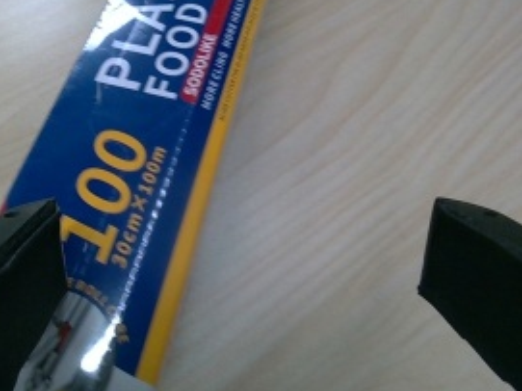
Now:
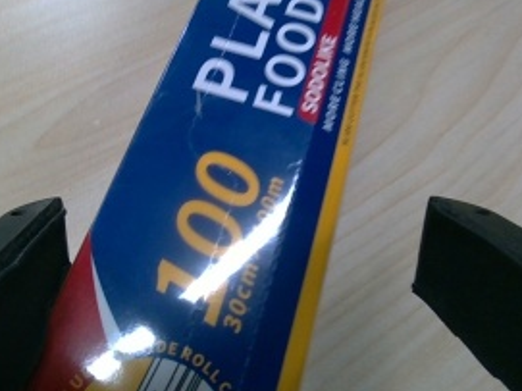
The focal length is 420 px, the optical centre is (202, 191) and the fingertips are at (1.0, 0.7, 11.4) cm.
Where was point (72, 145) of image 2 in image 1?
[15, 144]
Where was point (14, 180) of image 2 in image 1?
out of view
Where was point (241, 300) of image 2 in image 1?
[127, 243]
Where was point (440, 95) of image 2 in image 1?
[344, 85]
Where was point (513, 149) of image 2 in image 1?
[409, 128]
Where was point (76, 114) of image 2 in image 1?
[18, 118]
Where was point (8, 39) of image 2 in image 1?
out of view
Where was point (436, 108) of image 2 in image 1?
[340, 97]
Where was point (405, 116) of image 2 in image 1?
[313, 105]
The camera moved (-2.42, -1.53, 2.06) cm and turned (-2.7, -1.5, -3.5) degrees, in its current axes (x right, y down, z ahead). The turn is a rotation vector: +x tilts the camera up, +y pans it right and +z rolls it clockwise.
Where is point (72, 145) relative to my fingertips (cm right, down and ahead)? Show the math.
In image 1: (15, 144)
Lens distortion: small
With the camera's turn undone = (15, 144) rotated by (2.7, 1.5, 3.5) degrees = (31, 114)
Disparity in x = 31 - 72 = -41 px
Pixels from centre = 31 - 202 = -171 px
Depth = (focal length * move right - pixels from centre * move ahead) / disparity = (420 * (-2.42) - (-171) * 2.06) / (-41) = (-1016.4 - (-352.26)) / (-41) = -664.14 / (-41) = 16.2 cm
Right of the camera = (x - centre x) * depth / focal length = (72 - 202) * 16.2 / 420 = -5.0 cm
Down from the camera = (y - centre y) * depth / focal length = (145 - 191) * 16.2 / 420 = -1.8 cm
From the fingertips = (right, down, depth) - fingertips = (-5.0, -1.8, 16.2) - (1.0, 0.7, 11.4) = (-6.0, -2.5, 4.8) cm
Between the fingers? no
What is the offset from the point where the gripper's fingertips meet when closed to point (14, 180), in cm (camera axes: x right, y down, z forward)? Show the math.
In image 1: out of view, so can't triangulate
Depth by eye: about 14.6 cm
Right of the camera = (x - centre x) * depth / focal length = (14 - 202) * 14.6 / 420 = -6.5 cm
Down from the camera = (y - centre y) * depth / focal length = (180 - 191) * 14.6 / 420 = -0.4 cm
From the fingertips = (right, down, depth) - fingertips = (-6.5, -0.4, 14.6) - (1.0, 0.7, 11.4) = (-7.5, -1.1, 3.2) cm
Between the fingers? no
